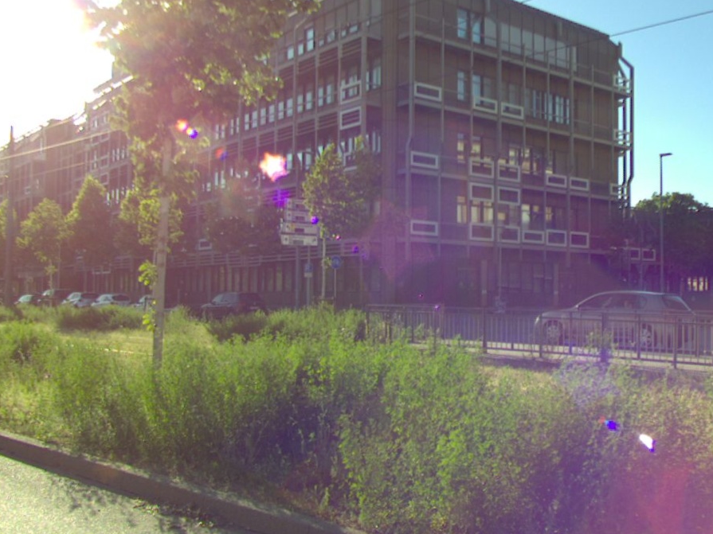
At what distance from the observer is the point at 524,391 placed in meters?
11.2

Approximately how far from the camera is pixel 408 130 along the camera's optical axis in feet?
158

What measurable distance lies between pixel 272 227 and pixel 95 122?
128ft

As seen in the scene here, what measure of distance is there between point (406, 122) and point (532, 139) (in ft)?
38.6

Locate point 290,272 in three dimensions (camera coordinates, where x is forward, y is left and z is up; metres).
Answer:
(56.63, 4.59, -0.37)

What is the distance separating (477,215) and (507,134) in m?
5.96

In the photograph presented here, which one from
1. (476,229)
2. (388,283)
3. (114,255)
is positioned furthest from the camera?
(114,255)

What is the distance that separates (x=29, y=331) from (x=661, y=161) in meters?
30.6

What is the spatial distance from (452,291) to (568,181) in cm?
1296

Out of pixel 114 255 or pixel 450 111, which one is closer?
pixel 450 111

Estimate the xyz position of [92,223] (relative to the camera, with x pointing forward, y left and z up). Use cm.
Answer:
(6078, 1972, 318)

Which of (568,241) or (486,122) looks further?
(568,241)

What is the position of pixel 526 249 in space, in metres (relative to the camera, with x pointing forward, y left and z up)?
(52.99, -11.55, 1.15)

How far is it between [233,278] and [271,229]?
17.8 meters

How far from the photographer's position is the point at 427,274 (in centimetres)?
4901

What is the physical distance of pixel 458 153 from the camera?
53997 millimetres

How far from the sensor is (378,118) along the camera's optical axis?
159 feet

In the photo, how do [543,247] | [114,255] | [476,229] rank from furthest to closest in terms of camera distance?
[114,255], [543,247], [476,229]

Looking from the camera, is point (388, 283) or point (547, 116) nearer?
point (388, 283)

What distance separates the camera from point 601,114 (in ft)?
199

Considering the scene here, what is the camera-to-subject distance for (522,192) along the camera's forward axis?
5316 cm

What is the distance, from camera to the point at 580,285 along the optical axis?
5835 cm

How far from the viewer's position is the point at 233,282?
6271 centimetres
